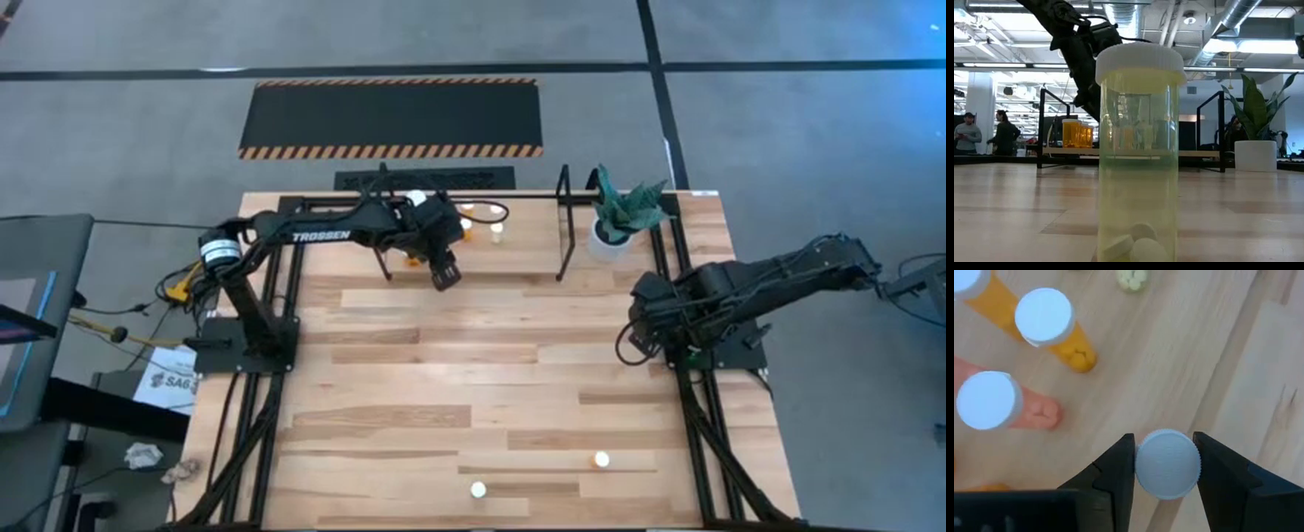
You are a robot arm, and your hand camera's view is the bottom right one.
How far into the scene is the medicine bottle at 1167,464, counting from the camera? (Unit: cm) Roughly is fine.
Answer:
Close to 9 cm.
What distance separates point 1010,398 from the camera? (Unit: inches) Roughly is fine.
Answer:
It's 4 in away.
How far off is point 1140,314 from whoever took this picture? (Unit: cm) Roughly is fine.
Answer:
I'd estimate 17 cm.
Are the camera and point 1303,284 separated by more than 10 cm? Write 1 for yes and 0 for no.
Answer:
1
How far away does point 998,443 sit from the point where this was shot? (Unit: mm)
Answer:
Close to 167 mm.
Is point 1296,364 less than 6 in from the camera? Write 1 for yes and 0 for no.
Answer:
0
